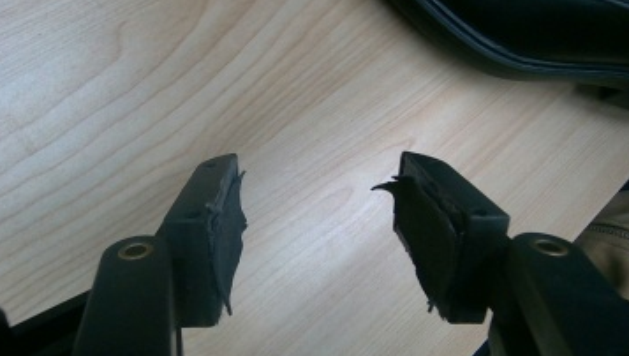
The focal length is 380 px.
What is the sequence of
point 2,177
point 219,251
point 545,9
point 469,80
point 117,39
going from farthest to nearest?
point 469,80
point 545,9
point 117,39
point 2,177
point 219,251

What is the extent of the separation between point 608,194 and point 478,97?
0.129 m

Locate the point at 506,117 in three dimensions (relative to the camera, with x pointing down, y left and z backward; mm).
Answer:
(-39, -124, -256)

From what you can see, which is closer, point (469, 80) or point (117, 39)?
point (117, 39)

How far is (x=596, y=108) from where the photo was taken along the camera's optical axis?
286 mm

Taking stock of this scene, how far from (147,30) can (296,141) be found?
0.091 m

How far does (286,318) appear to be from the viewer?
193mm

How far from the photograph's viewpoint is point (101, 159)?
169 mm

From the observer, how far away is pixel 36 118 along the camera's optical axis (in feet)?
0.531

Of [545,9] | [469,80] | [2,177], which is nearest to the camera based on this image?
[2,177]

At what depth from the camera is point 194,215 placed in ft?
0.265

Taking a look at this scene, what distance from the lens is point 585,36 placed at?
0.676ft

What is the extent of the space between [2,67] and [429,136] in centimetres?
21.8

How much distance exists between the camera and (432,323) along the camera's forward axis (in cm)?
22.3

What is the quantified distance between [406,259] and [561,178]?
0.133m

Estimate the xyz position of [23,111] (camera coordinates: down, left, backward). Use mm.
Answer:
(-29, 127, -160)

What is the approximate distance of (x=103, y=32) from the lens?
6.86 inches

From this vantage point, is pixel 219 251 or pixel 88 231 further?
pixel 88 231

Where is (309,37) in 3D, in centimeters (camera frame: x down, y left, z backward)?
(-7.6, 0.3, -21.1)

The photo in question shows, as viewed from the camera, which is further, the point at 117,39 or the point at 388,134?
the point at 388,134

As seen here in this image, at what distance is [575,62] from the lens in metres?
0.219

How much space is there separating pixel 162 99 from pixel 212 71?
28 millimetres

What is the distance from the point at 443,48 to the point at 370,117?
0.069 metres
